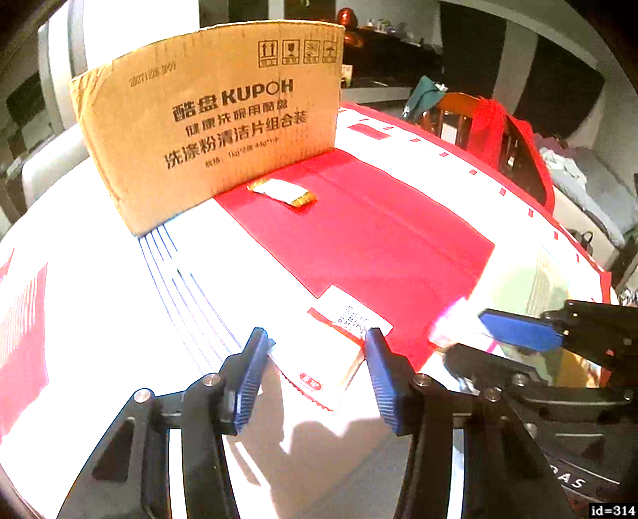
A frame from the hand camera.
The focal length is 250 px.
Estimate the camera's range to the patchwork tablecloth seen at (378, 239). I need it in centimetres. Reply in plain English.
Its depth is about 17.7 centimeters.

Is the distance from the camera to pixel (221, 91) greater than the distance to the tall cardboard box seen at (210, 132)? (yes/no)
No.

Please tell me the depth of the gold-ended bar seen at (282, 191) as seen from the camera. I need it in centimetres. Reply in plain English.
The gold-ended bar seen at (282, 191) sits about 19.0 centimeters away.

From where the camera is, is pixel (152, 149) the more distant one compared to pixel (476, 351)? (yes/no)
Yes.

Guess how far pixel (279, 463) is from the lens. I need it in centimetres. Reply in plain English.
It's roughly 8.9 centimeters from the lens.

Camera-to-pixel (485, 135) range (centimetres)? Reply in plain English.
It's 43.8 centimeters away.

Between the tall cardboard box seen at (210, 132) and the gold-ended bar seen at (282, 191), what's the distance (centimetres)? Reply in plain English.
Close to 7.8 centimeters.

